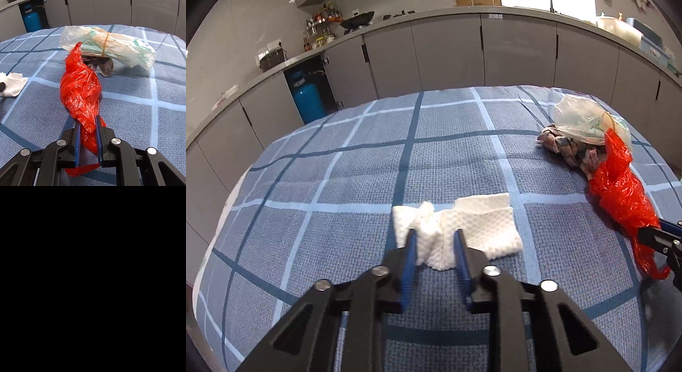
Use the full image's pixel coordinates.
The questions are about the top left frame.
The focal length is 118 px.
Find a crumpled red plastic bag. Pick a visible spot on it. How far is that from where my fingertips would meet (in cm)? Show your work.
Where the fingertips would meet: pixel (87, 122), depth ≈ 12.9 cm
Crumpled red plastic bag: pixel (80, 87), depth ≈ 12.5 cm
Ahead = object depth - fingertip depth = 12.5 - 12.9 = -0.4 cm
Right of the fingertips ≈ -0.7 cm
Down from the fingertips ≈ -4.0 cm
Total distance = sqrt(ahead^2 + right^2 + down^2) = sqrt((-0.4)^2 + (-0.7)^2 + (-4.0)^2) = 4.1 cm
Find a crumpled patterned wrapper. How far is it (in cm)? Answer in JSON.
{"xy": [105, 66], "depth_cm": 18.0}
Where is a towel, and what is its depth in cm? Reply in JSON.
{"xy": [13, 87], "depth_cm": 18.6}
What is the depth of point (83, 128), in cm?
10.7
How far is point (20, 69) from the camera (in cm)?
24.4
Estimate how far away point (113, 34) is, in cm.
16.2
